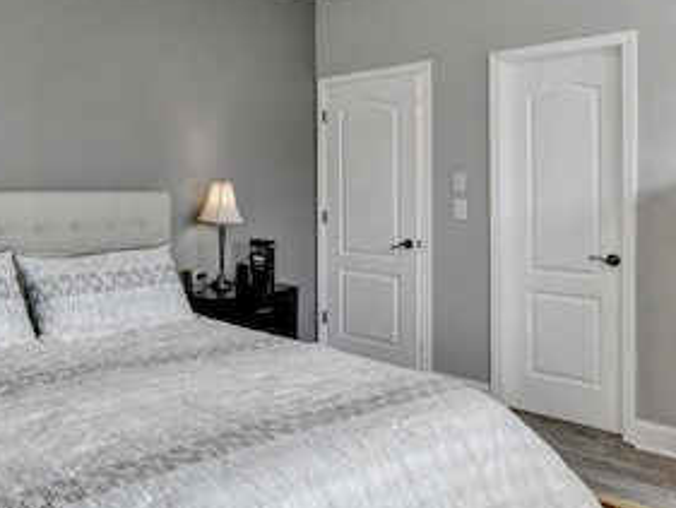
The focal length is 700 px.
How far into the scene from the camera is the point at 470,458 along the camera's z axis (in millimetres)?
2066

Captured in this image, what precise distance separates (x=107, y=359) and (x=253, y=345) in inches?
22.4

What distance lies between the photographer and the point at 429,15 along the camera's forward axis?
4.36 metres

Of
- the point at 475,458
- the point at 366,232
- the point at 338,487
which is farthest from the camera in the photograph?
the point at 366,232

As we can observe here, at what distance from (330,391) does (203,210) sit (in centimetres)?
215

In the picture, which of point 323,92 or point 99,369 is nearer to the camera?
point 99,369

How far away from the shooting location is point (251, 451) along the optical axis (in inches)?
67.0

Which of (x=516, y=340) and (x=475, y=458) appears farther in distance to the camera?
(x=516, y=340)

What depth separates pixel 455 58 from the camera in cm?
429

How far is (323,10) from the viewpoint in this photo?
4.86 metres

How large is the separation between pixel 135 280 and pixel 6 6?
1503mm

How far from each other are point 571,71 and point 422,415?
8.43 ft

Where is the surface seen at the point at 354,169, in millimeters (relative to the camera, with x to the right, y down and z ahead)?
(91, -575, 4785)

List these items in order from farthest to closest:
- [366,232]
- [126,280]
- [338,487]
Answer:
[366,232]
[126,280]
[338,487]

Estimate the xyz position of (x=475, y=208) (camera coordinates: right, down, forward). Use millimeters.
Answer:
(763, -285, 4320)

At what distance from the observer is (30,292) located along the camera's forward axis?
2.78 meters

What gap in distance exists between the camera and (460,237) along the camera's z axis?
440cm

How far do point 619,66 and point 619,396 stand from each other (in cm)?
166

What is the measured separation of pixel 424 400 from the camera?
216 cm

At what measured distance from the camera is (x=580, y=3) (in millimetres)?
3832

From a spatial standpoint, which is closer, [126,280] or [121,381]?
[121,381]

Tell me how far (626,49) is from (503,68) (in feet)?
2.09

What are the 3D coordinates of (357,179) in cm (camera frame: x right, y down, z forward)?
(11, -51, 478)
